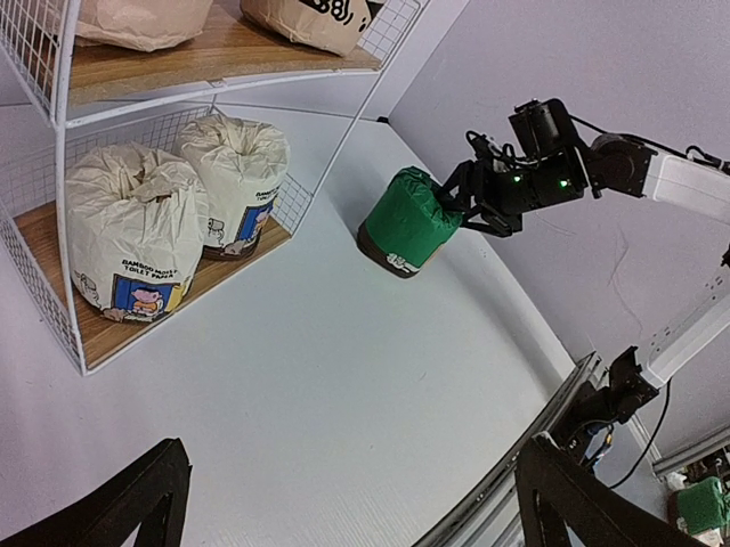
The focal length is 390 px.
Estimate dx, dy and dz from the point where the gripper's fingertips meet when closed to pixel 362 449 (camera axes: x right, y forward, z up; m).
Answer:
(0.008, 0.265, -0.129)

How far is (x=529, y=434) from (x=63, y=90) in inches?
23.86

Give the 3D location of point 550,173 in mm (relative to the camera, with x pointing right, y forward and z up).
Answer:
(221, 391, 105)

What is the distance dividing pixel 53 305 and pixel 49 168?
0.231 metres

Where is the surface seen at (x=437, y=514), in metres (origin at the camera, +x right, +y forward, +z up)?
(0.087, 0.343, -0.259)

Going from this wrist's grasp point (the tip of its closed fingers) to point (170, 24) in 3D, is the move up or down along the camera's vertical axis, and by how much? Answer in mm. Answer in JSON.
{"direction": "up", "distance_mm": 168}

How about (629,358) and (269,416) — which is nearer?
(269,416)

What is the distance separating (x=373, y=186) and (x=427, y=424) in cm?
42.4

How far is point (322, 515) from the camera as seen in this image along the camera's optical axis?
29.5 centimetres

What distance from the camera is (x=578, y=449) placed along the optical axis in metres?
0.482

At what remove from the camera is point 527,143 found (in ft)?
1.292

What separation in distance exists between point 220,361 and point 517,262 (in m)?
0.636

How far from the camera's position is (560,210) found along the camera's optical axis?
69.3 cm

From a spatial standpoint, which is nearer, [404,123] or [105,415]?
[105,415]

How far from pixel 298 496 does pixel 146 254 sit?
237 millimetres

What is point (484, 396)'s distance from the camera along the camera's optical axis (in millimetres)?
487

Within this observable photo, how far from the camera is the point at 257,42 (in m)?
0.227

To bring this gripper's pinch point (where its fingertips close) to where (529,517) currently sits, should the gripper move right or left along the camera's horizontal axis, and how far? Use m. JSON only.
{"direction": "right", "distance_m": 0.047}

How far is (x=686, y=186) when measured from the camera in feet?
1.029

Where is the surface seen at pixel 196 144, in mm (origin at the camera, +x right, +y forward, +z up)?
(-144, 322, 112)

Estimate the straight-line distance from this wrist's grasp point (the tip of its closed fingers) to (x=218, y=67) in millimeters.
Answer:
198

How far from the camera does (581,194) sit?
0.384 metres

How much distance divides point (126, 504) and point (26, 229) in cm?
38.0

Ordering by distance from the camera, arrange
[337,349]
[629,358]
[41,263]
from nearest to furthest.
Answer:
[41,263] → [337,349] → [629,358]

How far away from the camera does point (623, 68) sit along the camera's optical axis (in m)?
0.542

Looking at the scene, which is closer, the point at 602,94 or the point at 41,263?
the point at 41,263

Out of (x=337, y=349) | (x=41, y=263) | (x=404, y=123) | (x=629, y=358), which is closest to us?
(x=41, y=263)
